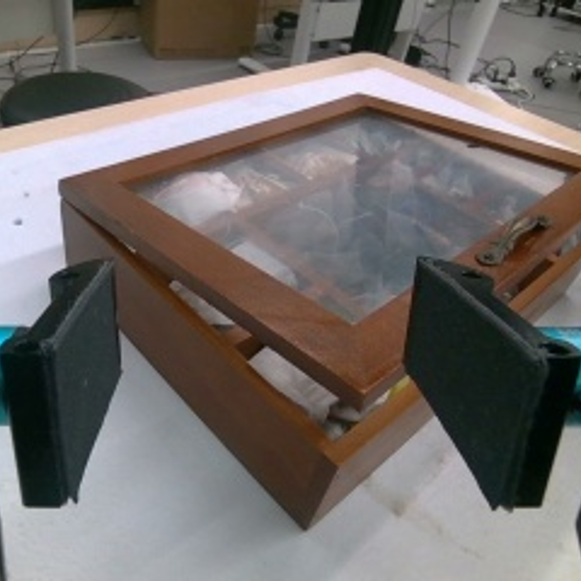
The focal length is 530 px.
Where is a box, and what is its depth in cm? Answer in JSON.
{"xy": [190, 30], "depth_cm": 252.2}
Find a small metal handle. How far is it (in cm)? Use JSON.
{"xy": [490, 260], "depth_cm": 23.4}
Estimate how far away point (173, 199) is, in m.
0.281
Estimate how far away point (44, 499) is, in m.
0.081
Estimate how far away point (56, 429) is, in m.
0.078
